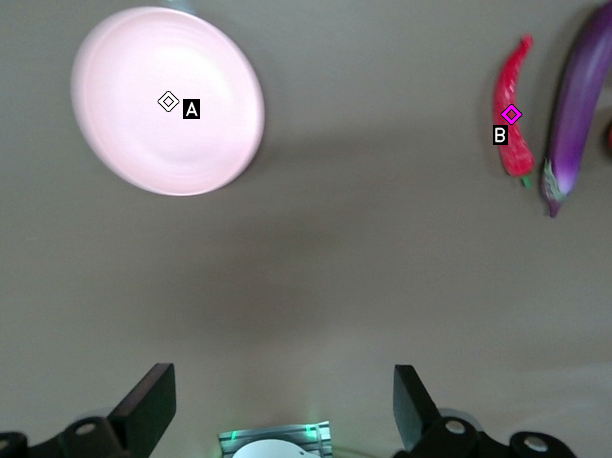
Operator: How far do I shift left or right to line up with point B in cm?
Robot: right by 25 cm
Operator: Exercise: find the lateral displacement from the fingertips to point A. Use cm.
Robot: left by 15 cm
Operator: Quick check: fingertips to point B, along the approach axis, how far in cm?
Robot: 29 cm
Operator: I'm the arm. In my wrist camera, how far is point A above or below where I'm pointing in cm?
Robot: up by 19 cm
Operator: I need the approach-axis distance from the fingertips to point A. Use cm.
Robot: 27 cm
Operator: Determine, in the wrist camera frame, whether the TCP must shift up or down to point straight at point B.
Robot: up
